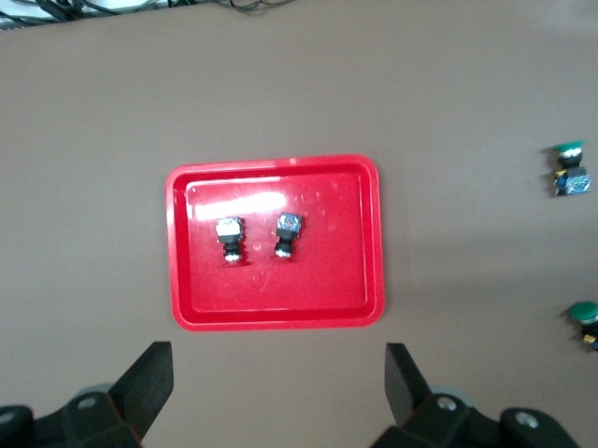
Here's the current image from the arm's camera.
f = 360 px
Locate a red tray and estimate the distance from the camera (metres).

(x=341, y=266), 0.58 meters

